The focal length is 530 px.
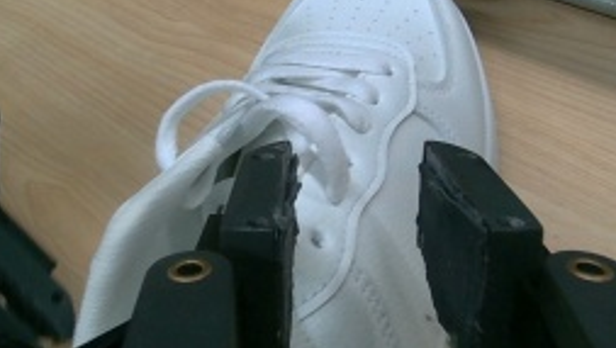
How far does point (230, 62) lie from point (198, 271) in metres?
0.241

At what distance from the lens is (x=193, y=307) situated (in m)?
0.063

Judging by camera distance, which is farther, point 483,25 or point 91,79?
point 91,79

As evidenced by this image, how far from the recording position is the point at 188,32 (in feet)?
1.049

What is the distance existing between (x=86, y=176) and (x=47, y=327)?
0.146 m

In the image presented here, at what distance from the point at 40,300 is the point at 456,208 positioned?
4.82 inches

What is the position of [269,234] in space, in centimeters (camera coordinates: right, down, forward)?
(-0.5, 0.8, 7.3)

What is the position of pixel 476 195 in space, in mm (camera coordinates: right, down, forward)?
(26, 3, 80)

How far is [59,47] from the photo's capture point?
0.344 m

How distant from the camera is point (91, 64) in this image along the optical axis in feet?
1.073

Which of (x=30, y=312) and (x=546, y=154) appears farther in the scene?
(x=546, y=154)

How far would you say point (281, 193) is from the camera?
83mm

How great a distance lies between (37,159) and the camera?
29.5 centimetres

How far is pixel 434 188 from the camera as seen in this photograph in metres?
0.090

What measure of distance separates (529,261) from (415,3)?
0.499 feet

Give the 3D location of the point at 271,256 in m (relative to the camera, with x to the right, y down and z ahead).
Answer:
(-0.005, 0.011, 0.073)

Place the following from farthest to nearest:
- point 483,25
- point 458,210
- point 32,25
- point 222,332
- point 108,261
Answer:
1. point 32,25
2. point 483,25
3. point 108,261
4. point 458,210
5. point 222,332

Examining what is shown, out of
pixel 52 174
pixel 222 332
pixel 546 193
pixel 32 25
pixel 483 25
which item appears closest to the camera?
pixel 222 332

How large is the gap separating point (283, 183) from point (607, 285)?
0.157 feet

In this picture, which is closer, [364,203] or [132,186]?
[364,203]

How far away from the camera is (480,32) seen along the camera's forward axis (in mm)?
264

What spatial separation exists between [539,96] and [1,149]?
292 mm

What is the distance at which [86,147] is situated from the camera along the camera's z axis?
0.955 feet
